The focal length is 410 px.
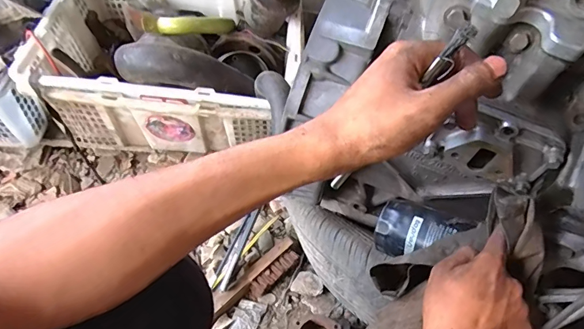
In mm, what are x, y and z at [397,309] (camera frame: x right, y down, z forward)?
(107, 148, 404)

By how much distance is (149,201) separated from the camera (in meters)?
0.262

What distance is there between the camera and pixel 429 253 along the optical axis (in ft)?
1.320

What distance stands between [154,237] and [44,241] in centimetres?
6.0

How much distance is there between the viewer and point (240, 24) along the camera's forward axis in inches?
32.59

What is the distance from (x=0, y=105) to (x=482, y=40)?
2.487 feet

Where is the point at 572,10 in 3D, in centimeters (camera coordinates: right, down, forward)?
(21.4, -11.7, 30.5)

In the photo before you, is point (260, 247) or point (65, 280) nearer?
point (65, 280)

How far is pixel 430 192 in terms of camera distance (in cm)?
53.4

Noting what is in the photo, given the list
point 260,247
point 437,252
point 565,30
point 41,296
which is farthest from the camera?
point 260,247

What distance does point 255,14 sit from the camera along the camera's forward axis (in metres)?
0.789

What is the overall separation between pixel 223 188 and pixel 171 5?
76.8cm

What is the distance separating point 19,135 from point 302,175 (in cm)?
76.9

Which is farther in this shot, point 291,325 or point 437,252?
point 291,325

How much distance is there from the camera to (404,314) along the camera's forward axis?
399 millimetres

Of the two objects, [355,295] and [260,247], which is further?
[260,247]

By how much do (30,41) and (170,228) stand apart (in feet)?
2.165

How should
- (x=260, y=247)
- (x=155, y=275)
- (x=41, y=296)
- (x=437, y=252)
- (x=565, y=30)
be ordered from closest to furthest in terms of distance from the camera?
1. (x=41, y=296)
2. (x=155, y=275)
3. (x=565, y=30)
4. (x=437, y=252)
5. (x=260, y=247)

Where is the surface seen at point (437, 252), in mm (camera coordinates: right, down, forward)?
(148, 90, 403)

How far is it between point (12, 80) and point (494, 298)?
2.532ft

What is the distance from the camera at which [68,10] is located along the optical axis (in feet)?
2.813

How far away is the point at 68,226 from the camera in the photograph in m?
0.252

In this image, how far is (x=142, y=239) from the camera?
25.8 centimetres
